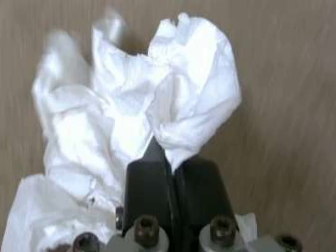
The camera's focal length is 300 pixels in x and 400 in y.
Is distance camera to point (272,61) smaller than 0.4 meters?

Yep.

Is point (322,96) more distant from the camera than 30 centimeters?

Nope.

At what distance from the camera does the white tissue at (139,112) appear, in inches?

5.5 inches.

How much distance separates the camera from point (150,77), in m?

0.143 meters.

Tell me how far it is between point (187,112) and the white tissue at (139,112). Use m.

0.023 meters.

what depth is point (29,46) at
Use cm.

19.4 centimeters.

